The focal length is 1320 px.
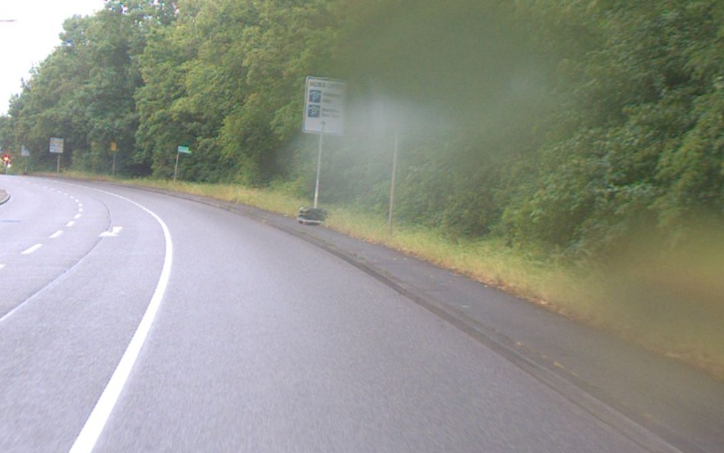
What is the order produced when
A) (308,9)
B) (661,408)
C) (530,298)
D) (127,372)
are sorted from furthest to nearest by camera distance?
1. (308,9)
2. (530,298)
3. (127,372)
4. (661,408)

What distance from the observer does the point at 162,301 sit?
15912mm

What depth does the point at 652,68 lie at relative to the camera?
20257mm

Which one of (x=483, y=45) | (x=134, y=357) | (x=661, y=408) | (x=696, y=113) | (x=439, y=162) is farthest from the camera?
(x=439, y=162)

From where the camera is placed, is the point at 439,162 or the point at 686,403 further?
the point at 439,162

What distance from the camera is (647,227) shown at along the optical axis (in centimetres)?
1966

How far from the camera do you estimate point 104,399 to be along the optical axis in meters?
9.01

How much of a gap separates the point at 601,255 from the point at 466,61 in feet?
23.1

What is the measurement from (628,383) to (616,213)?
1184 cm

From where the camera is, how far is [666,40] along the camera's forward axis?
20913 mm

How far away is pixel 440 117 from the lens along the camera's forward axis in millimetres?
31690

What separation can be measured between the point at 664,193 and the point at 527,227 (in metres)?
4.40

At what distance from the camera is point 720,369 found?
10.5 metres

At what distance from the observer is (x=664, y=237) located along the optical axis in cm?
2025

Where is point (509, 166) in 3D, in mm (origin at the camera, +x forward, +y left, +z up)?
(29875, -3312, 1304)

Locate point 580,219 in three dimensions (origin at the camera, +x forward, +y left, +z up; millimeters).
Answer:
(24296, -3989, 136)

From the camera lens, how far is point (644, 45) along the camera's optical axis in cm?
1990

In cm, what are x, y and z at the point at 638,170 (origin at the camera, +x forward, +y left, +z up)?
(1995, -415, 80)

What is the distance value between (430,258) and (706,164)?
25.5 ft

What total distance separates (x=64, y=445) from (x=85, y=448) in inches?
5.2

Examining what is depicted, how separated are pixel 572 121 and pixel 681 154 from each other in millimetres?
4597

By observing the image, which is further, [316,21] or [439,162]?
[316,21]

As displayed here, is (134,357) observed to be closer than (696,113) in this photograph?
Yes
